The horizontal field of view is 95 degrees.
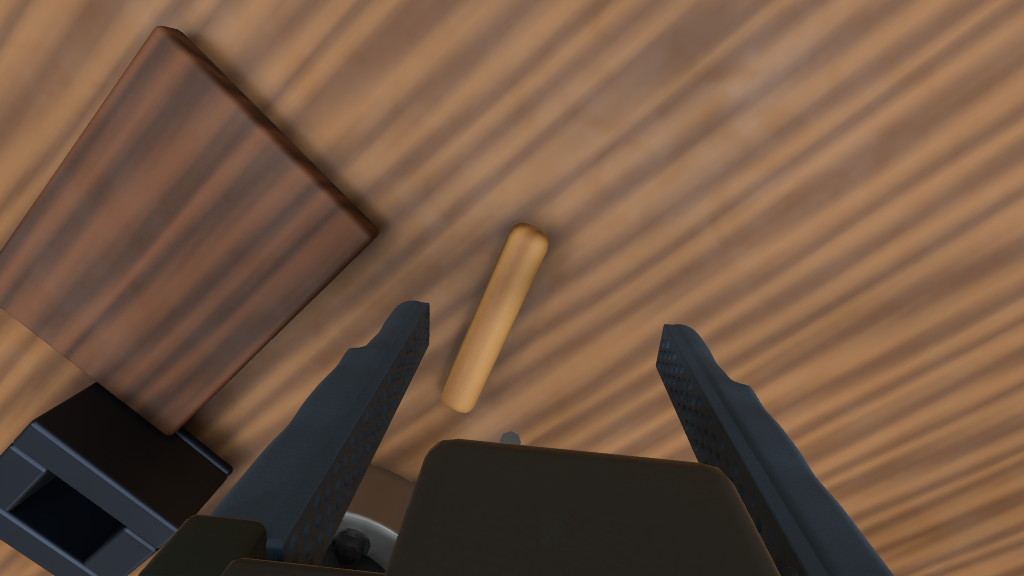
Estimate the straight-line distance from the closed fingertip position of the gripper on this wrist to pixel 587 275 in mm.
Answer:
129

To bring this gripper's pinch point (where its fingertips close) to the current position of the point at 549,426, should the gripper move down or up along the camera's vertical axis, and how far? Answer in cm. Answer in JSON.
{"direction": "down", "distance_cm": 8.0}

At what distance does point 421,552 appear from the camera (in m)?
0.036

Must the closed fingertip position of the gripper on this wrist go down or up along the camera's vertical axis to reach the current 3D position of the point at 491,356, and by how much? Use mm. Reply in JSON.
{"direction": "down", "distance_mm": 25}

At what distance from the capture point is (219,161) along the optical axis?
26.1cm

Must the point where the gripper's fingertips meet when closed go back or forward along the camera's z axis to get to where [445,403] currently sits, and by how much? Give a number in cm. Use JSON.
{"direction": "forward", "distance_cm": 13.4}

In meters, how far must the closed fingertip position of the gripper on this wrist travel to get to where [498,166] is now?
0.135

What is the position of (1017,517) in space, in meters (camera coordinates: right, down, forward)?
(0.354, 0.161, 0.331)

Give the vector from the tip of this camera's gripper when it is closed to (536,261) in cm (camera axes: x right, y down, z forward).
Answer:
(0.3, -3.1, 9.7)

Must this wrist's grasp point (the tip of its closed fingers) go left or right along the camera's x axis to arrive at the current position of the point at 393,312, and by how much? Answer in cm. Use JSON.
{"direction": "left", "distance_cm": 5.0}

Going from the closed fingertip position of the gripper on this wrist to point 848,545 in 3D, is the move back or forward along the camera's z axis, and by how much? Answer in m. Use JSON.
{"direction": "back", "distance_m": 0.089}

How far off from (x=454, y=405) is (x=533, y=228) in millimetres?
123

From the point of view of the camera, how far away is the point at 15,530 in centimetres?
31.3

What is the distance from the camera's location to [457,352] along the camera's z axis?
303 millimetres

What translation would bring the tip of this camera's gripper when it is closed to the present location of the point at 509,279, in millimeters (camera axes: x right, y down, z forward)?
(-13, -21, 100)

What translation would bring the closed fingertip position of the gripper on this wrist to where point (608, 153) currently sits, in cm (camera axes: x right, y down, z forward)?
(4.3, -9.1, 9.6)

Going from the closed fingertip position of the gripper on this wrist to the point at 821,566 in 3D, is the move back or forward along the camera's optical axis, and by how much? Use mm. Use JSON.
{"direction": "back", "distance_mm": 92}

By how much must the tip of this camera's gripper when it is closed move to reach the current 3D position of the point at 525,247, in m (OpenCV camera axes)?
(-0.004, -0.039, 0.093)

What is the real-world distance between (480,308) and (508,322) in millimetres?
18
